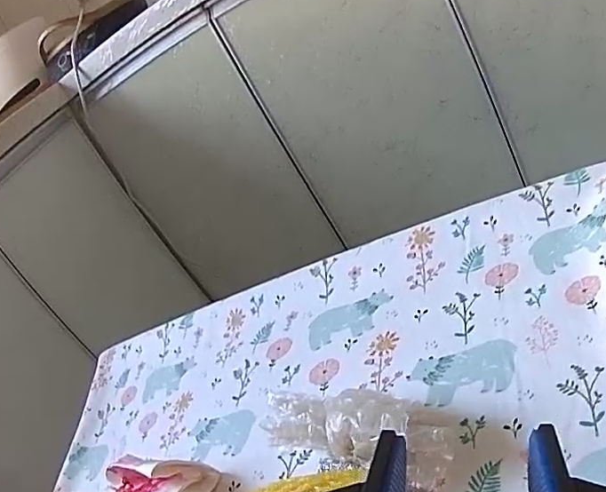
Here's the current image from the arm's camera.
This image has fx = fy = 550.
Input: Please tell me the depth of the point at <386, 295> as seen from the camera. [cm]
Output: Somewhere near 38.1 cm.
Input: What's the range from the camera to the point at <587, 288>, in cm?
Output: Roughly 28.1 cm.
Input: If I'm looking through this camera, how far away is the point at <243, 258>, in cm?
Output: Somewhere near 124.6 cm.
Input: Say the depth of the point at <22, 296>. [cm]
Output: It's 86.8 cm away.
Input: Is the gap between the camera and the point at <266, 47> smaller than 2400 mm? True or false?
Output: True.
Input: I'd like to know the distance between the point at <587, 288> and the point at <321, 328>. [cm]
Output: They're about 19.1 cm apart.
